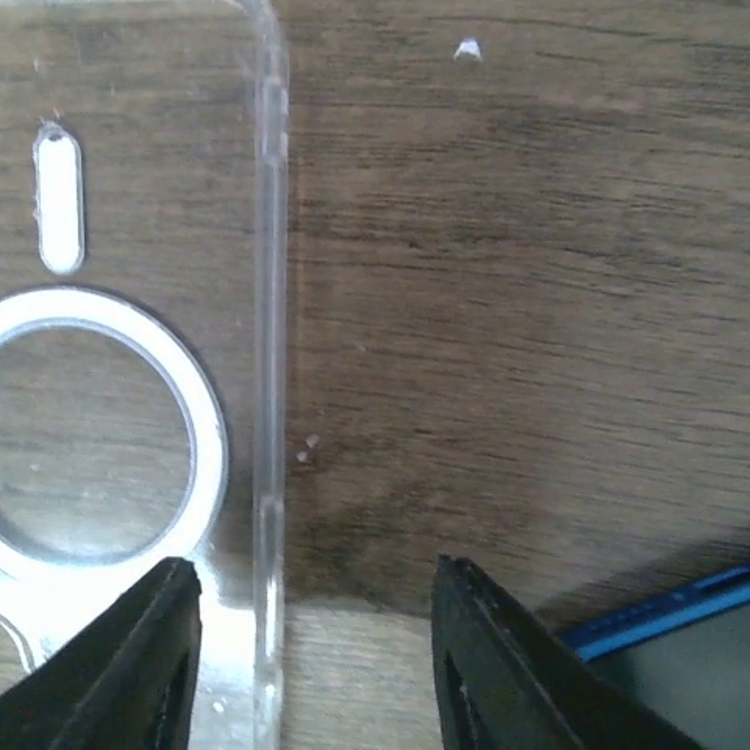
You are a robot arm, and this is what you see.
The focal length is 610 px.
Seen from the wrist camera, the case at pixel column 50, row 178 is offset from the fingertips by 4.4 cm left.
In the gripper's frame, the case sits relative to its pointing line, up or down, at 5.8 cm up.
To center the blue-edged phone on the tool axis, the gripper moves 6.1 cm right and 0.7 cm down.
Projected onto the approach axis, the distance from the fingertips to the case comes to 3.2 cm.
